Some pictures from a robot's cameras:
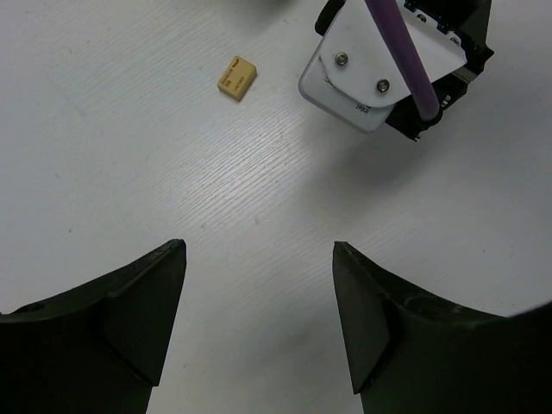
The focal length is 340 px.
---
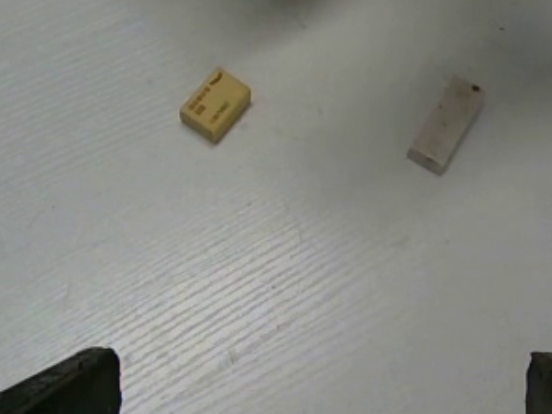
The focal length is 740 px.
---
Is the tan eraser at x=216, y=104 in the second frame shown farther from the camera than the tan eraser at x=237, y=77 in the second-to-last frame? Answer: yes
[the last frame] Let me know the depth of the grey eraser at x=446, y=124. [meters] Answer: 0.391 m
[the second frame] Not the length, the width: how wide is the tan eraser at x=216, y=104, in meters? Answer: 0.035 m
